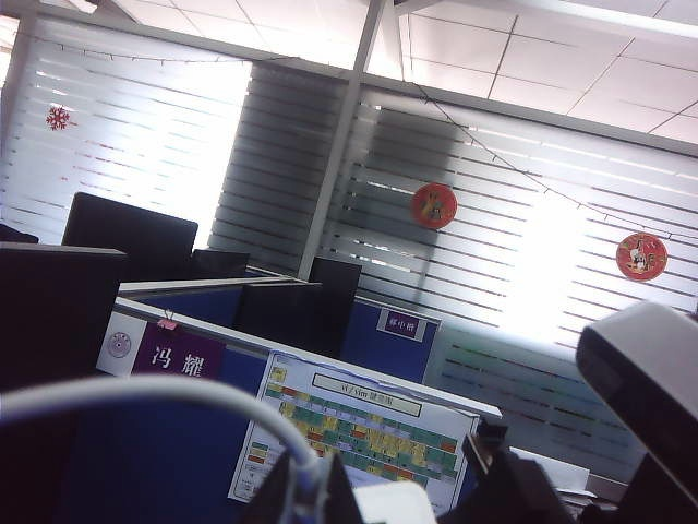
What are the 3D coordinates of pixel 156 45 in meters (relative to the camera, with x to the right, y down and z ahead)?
(-0.867, -0.937, 2.139)

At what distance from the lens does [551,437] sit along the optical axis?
1800mm

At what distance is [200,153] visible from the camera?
6.834ft

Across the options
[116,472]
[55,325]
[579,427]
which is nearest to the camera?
[55,325]

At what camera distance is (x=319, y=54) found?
336.7cm

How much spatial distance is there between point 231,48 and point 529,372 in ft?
5.772

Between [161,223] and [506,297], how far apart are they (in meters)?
1.225

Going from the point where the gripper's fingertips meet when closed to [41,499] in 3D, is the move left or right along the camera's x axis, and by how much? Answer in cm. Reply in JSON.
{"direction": "left", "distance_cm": 28.6}

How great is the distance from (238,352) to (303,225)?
1.328 m

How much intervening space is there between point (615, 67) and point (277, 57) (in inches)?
73.71

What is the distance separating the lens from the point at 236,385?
67.7cm

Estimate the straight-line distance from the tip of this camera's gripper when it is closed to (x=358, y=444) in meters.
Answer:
0.598

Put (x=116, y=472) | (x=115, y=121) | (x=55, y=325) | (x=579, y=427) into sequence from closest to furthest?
(x=55, y=325)
(x=116, y=472)
(x=579, y=427)
(x=115, y=121)

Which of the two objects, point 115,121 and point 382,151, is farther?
point 115,121

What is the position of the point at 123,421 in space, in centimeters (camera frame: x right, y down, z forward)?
(-32.6, 22.0, 69.2)

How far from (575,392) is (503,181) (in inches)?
31.97

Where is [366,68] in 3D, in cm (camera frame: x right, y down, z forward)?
(3.6, -82.8, 210.7)

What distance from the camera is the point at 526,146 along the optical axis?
186.7 centimetres

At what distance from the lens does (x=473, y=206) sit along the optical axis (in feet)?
6.168

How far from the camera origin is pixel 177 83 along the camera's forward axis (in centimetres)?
211.5

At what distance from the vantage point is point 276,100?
2025 mm

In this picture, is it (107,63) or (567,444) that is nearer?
(567,444)

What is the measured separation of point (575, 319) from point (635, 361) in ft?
6.065

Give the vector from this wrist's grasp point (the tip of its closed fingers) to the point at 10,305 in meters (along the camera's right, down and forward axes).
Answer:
(-0.236, -0.008, 0.256)

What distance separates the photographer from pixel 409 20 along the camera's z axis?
2844 millimetres

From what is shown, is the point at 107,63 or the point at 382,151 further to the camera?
the point at 107,63

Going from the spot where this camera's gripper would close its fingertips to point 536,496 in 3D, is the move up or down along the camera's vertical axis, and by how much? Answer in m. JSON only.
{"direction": "down", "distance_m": 0.034}
